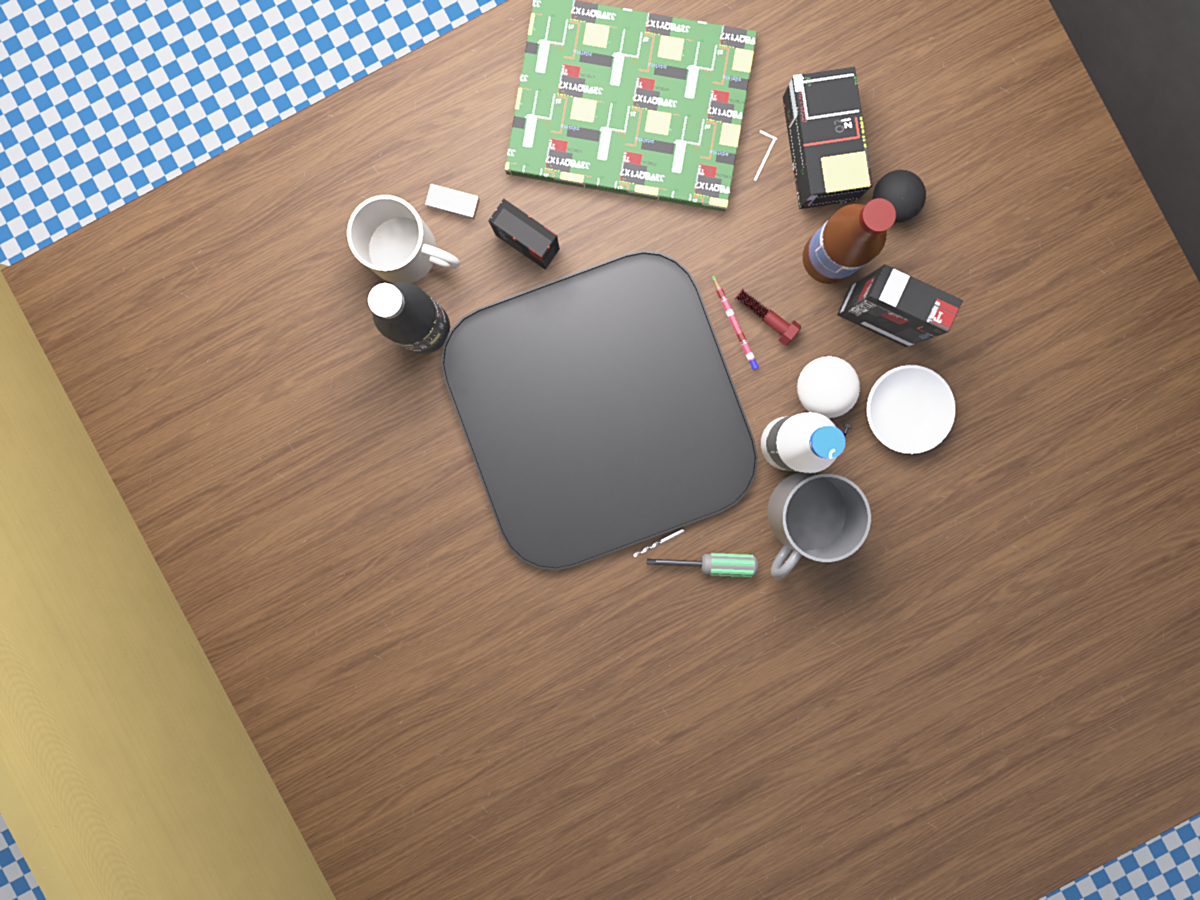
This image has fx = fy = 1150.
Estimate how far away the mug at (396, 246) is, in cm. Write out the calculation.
Real span ~ 10.2 cm
Endpoints: (360, 204), (423, 276)
Span in pixels = sqrt((423 - 360)**2 + (276 - 204)**2) = 96 px
Distance = focal length * real span / span in pixels = 1150 * 10.2 / 96 = 122.2 cm
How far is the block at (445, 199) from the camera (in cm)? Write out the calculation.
Real span ~ 5.4 cm
Endpoints: (428, 195), (476, 208)
Span in pixels = sqrt((476 - 428)**2 + (208 - 195)**2) = 50 px
Distance = focal length * real span / span in pixels = 1150 * 5.4 / 50 = 124.2 cm
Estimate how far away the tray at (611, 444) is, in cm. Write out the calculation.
Real span ~ 30.6 cm
Endpoints: (551, 281), (646, 539)
Span in pixels = sqrt((646 - 551)**2 + (539 - 281)**2) = 275 px
Distance = focal length * real span / span in pixels = 1150 * 30.6 / 275 = 128.0 cm
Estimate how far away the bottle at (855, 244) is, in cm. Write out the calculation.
Real span ~ 5.6 cm
Endpoints: (830, 219), (870, 259)
Span in pixels = sqrt((870 - 830)**2 + (259 - 219)**2) = 57 px
Distance = focal length * real span / span in pixels = 1150 * 5.6 / 57 = 113.0 cm
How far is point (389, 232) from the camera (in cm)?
128.2
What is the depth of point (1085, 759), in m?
1.286
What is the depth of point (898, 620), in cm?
128.6
